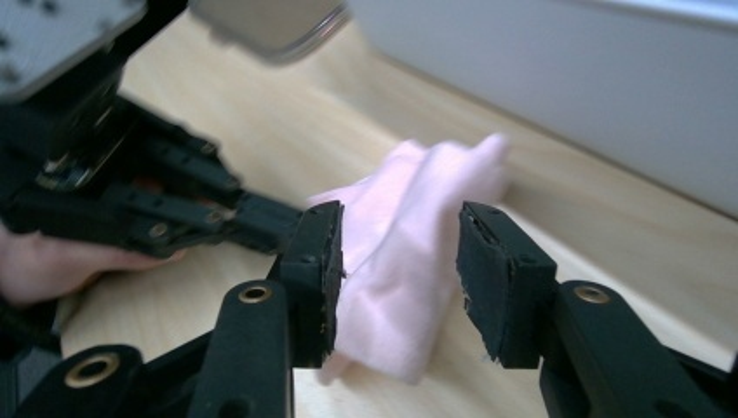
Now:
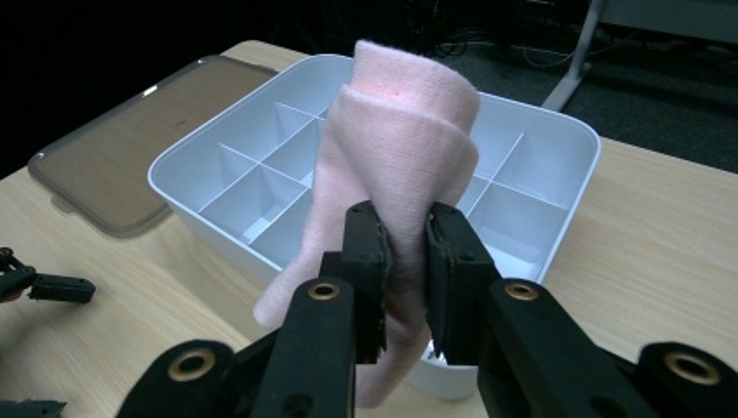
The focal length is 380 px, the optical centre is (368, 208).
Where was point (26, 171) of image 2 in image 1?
[188, 10]
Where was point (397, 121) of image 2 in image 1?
moved
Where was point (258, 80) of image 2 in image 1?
out of view
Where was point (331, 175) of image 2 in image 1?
moved
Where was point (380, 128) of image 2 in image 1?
moved
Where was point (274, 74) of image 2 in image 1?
out of view
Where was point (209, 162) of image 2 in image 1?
out of view
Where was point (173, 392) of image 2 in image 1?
on the gripper
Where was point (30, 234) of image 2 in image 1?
[193, 68]
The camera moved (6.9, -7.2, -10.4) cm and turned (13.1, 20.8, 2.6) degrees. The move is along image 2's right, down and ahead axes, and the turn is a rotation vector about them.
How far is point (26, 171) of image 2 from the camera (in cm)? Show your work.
In image 1: (188, 10)
Lens distortion: small
Without the rotation = (188, 10) rotated by (-13.1, -20.8, -2.6) degrees = (-4, 85)
Shift in y = 85 - 171 = -86 px
Pixels from centre = 85 - 208 = -123 px
Depth = (focal length × move down - pixels from centre × move ahead) / shift = (380 × (-7.2) - (-123) × (-10.4)) / (-86) = (-2736 - 1279.2) / (-86) = -4015.2 / (-86) = 46.7 cm
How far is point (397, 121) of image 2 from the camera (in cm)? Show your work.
In image 1: it moved, so can't triangulate
Depth by eye ≈ 8.7 cm
